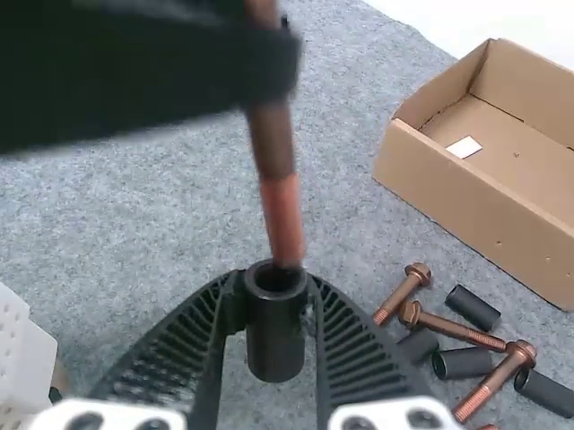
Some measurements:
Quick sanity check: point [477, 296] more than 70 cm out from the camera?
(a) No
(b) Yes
a

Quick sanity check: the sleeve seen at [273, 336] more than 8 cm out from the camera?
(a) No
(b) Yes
b

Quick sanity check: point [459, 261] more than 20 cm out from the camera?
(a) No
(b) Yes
b

